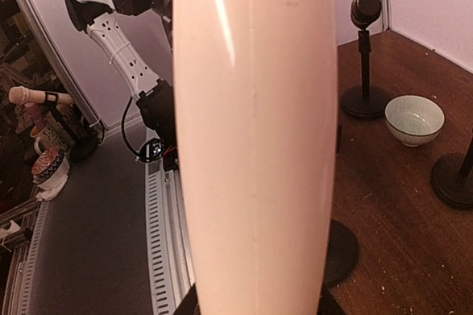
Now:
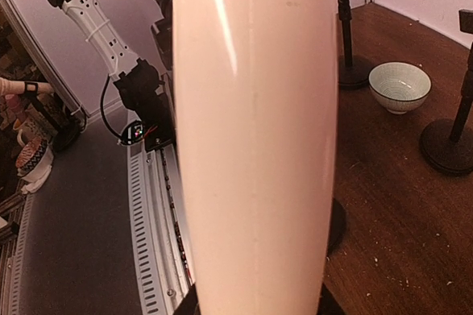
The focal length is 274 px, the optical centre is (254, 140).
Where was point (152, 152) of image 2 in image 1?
[170, 172]
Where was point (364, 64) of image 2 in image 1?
[381, 95]
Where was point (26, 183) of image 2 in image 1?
[41, 190]
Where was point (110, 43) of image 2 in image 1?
[131, 64]
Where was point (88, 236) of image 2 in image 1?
[103, 249]
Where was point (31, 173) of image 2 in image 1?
[47, 181]
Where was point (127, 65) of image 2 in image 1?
[147, 85]
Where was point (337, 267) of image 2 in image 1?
[345, 293]
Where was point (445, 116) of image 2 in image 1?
[456, 151]
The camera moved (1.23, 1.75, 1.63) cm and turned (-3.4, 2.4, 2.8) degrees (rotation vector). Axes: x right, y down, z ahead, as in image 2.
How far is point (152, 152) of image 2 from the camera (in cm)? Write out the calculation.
Same point in image 1: (170, 172)
Lens distortion: too large to triangulate
Estimated depth ≈ 53.4 cm
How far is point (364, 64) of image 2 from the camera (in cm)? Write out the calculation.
Same point in image 1: (381, 95)
Lens distortion: too large to triangulate
Estimated depth ≈ 52.8 cm
